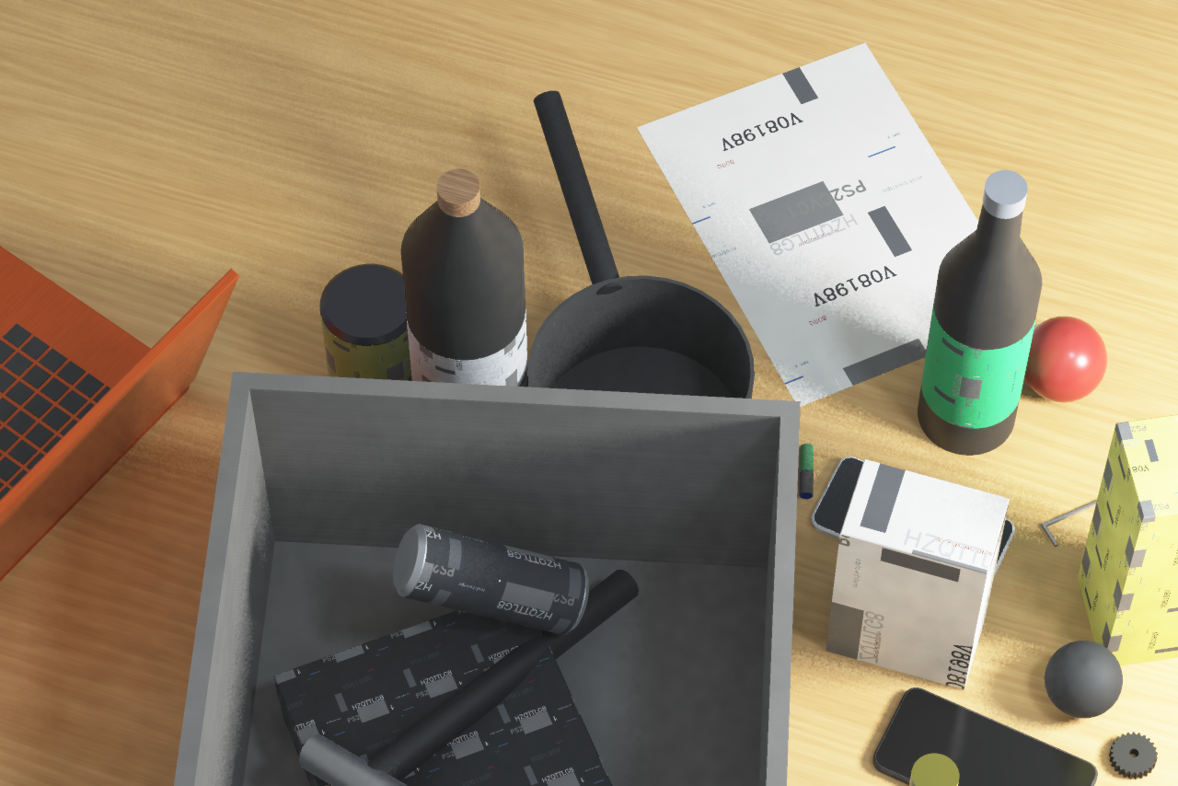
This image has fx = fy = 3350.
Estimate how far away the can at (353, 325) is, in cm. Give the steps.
Actual size ≈ 6.4 cm
Endpoints: (322, 328), (406, 320)
Apparent size = √((406 - 322)² + (328 - 320)²) = 84 px
Distance = focal length · actual size / apparent size = 3350 · 6.4 / 84 = 255.2 cm
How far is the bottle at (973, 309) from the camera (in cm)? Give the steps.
Actual size ≈ 7.5 cm
Endpoints: (933, 302), (1034, 322)
Apparent size = √((1034 - 933)² + (322 - 302)²) = 103 px
Distance = focal length · actual size / apparent size = 3350 · 7.5 / 103 = 243.9 cm
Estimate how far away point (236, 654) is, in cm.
235.9
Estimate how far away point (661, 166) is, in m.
2.724
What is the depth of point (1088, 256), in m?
2.676
